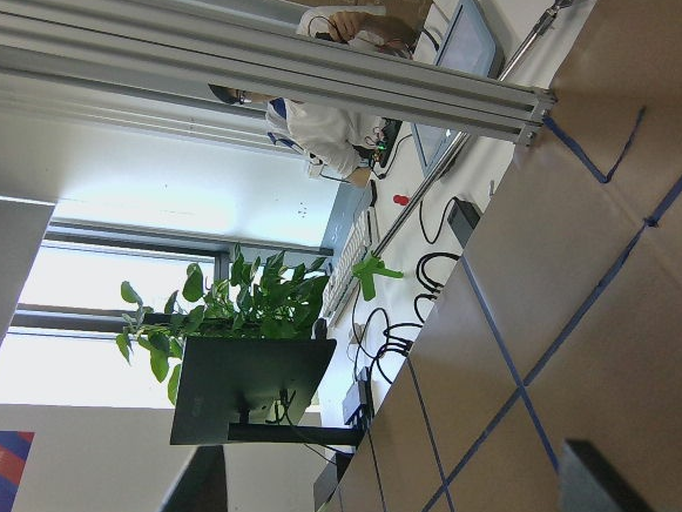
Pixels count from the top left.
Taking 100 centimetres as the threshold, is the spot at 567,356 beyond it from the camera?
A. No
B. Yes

A

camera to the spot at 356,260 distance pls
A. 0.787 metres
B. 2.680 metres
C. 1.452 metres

C

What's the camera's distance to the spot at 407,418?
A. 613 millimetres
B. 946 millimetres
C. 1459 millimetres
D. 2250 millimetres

B

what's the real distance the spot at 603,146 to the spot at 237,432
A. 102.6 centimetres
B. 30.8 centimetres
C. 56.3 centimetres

A

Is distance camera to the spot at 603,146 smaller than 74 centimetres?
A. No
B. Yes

B

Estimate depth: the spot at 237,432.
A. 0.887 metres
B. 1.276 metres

B

